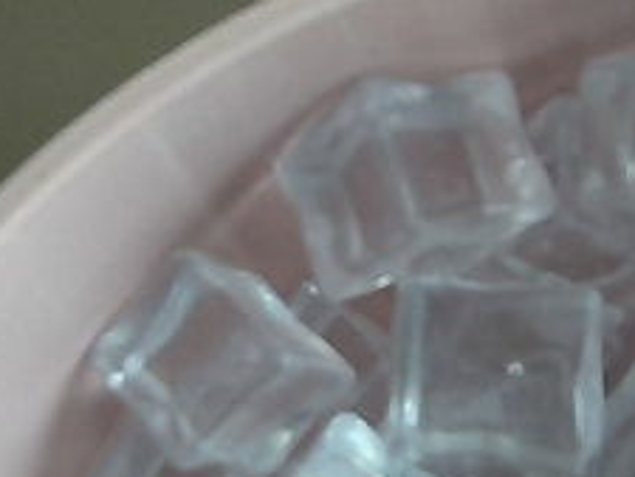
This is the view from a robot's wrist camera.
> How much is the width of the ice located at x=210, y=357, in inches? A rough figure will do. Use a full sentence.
A gripper closing on the ice located at x=210, y=357 needs an opening of about 1 in.
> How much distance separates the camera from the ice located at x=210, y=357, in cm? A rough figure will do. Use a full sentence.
The camera is separated from the ice located at x=210, y=357 by 17 cm.
